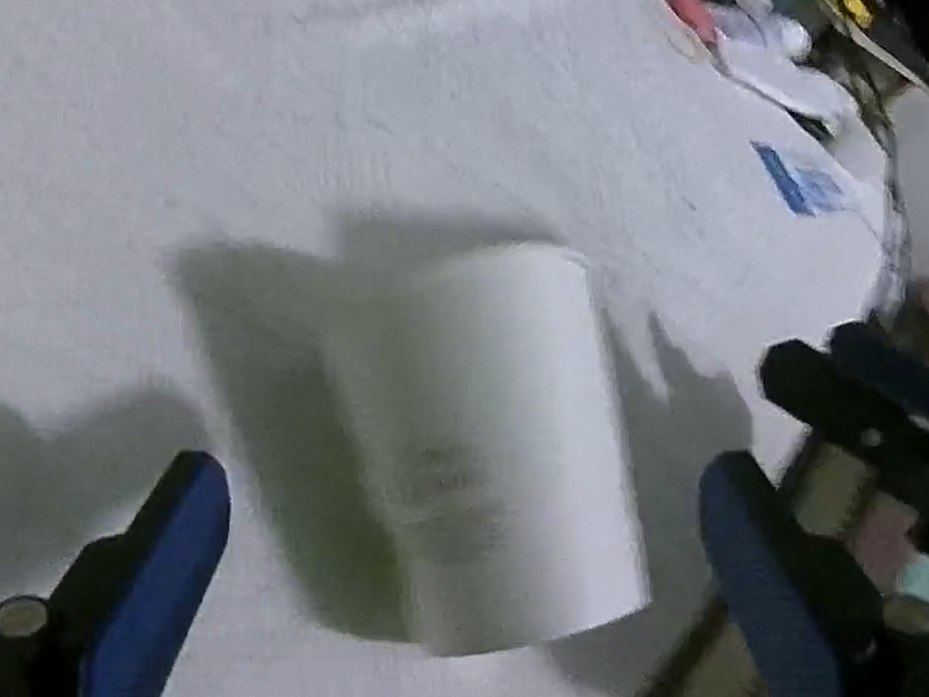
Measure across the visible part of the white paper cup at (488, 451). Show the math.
True span ≈ 6.0 cm
Edges: (366, 482), (619, 419)
Apparent span = √((619 − 366)² + (482 − 419)²) = 261 px
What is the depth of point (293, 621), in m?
0.164
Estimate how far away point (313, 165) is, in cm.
25.0
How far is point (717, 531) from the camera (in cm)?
10.5
